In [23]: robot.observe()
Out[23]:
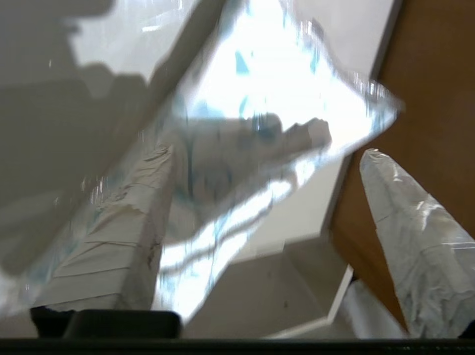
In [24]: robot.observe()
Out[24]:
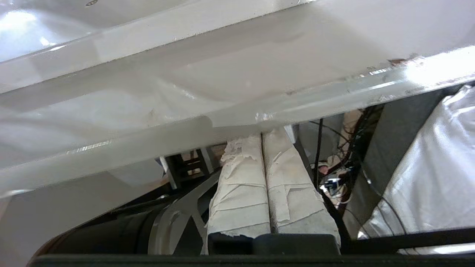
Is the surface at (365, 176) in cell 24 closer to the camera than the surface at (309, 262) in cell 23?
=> No.
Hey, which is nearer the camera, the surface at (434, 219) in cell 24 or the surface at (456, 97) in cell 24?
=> surface at (456, 97) in cell 24
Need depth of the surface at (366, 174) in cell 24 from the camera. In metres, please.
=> 1.014
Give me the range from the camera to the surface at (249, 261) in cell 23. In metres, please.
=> 0.585
